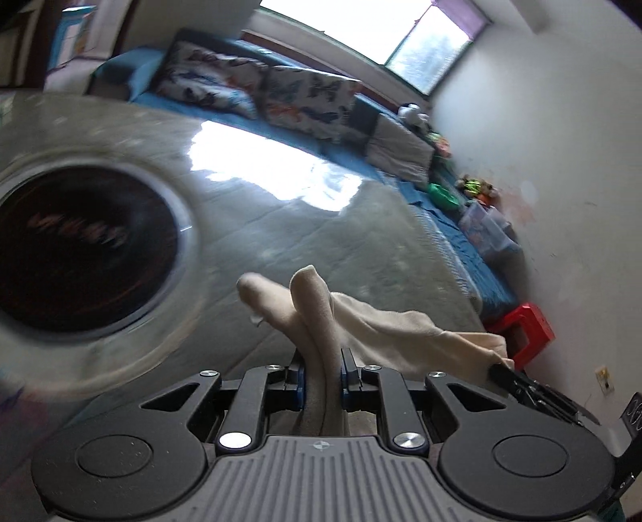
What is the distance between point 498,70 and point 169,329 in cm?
320.3

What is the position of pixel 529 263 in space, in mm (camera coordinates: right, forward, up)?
(1461, 1734, 138)

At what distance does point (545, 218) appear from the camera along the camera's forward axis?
5.362 ft

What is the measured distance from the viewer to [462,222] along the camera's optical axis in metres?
1.995

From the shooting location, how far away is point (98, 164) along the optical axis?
26.2 cm

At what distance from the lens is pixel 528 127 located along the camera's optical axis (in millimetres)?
1722

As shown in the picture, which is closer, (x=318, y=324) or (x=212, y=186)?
(x=318, y=324)

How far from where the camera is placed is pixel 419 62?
7.658 feet

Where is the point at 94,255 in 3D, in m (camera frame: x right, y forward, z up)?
(-0.199, 0.203, 0.024)

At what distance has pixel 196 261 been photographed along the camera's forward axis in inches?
10.35

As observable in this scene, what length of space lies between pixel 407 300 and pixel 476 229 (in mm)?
1814

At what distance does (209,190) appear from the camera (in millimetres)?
337

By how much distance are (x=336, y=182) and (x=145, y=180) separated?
35.7cm

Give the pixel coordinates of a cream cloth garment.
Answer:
(385, 329)

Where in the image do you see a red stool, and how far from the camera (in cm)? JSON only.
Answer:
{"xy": [526, 325], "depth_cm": 140.7}

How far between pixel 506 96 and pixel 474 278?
5.993 ft

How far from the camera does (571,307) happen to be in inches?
56.08

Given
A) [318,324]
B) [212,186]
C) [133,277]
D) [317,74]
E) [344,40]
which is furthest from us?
[344,40]

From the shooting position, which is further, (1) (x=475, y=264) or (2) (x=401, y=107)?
(2) (x=401, y=107)

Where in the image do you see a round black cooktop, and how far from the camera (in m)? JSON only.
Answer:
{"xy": [76, 249], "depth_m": 0.194}

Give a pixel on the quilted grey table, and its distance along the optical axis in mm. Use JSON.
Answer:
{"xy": [321, 241], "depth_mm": 388}
